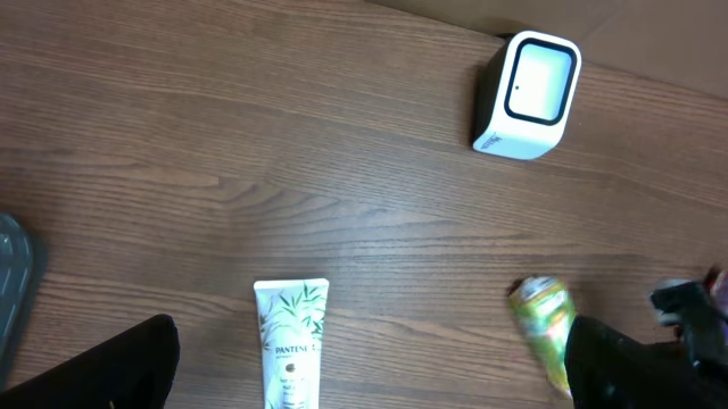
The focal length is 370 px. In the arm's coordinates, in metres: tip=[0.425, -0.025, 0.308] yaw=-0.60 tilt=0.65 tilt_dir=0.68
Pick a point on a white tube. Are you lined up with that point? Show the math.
White tube: pixel (291, 355)
Going straight down, the gripper lands at: (304, 281)
Offset right in the image: about -0.011 m
Offset up in the image: about -0.071 m
Image right, in the arm's axes = (cos(yaw), sin(yaw)) = (cos(-0.60), sin(-0.60)) = (0.825, -0.565)
Image up, in the arm's axes = (-sin(yaw), cos(yaw)) = (0.565, 0.825)
Move = offset right * image right + offset up * image up = -0.011 * (0.825, -0.565) + (-0.071) * (0.565, 0.825) = (-0.049, -0.052) m
Target = tip + move = (0.425, -0.025) + (-0.049, -0.052) = (0.376, -0.077) m
Distance to move = sqrt((-0.049)^2 + (-0.052)^2) = 0.071 m
Lined up (within 0.02 m)? 0.071 >= 0.02, so no
